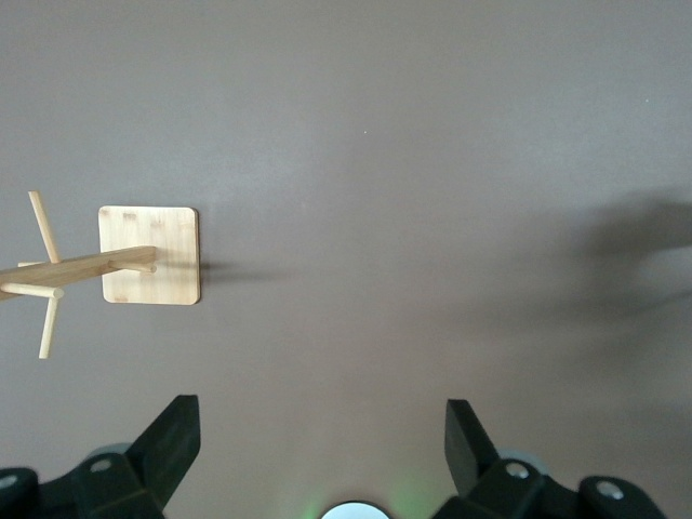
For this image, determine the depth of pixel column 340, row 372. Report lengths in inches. roughly 27.5 in
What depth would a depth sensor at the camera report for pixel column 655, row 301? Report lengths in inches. roughly 26.2 in
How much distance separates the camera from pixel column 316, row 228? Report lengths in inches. roughly 26.3 in
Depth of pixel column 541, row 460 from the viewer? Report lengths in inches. roughly 27.8 in
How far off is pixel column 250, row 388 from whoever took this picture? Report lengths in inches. roughly 27.8 in
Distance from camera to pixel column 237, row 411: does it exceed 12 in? yes
